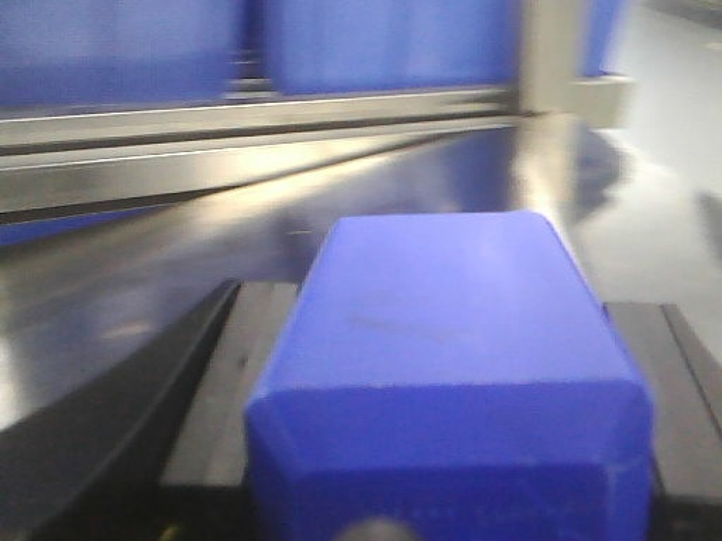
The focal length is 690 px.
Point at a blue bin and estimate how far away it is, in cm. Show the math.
Location: (449, 388)
Opposite edges: (255, 386), (646, 386)
Apparent size = 646 - 255 = 391 px
Actual size ≈ 4.2 cm
Depth = focal length * actual size / apparent size = 690 * 4.2 / 391 = 7.4 cm
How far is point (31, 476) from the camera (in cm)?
6.5
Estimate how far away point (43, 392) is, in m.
0.392
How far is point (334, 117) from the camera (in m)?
0.745
